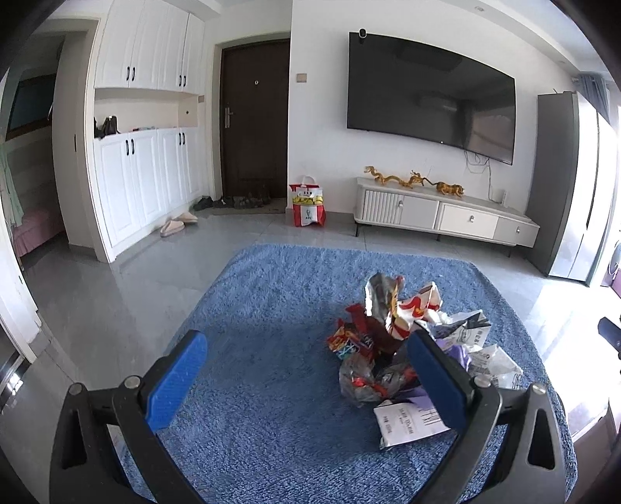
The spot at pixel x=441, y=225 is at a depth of 1.62 metres.
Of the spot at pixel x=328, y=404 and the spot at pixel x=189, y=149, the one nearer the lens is the spot at pixel x=328, y=404.
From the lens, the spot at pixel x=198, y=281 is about 1.27 metres away.
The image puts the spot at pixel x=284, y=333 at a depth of 0.33 metres.
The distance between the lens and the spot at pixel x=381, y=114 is 1.51 metres.
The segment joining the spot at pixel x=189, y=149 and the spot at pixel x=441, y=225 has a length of 2.53 metres.
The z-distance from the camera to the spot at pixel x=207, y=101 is 2.07 metres.
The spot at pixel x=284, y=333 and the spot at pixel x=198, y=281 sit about 1.12 metres from each other.
